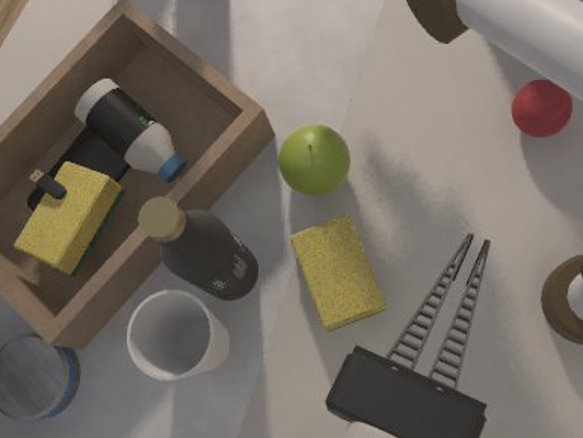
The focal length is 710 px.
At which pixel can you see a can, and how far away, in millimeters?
(33, 378), 693 millimeters

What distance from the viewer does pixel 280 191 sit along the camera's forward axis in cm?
74.2

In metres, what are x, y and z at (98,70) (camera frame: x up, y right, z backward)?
(0.160, -0.207, -0.763)

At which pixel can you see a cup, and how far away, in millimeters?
(175, 336), 702 millimeters

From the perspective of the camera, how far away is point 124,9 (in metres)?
0.733

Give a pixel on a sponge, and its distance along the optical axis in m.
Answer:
[70,219], 0.699 m

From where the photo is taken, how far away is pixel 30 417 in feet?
2.248

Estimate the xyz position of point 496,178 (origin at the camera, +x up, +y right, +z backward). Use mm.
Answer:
(40, 206, -714)

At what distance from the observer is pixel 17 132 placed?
72.5 centimetres

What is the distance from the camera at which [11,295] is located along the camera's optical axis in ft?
2.212

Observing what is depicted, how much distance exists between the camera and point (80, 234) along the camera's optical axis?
27.41 inches

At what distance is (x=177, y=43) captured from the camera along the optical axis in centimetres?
71.5

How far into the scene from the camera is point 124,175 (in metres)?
0.767
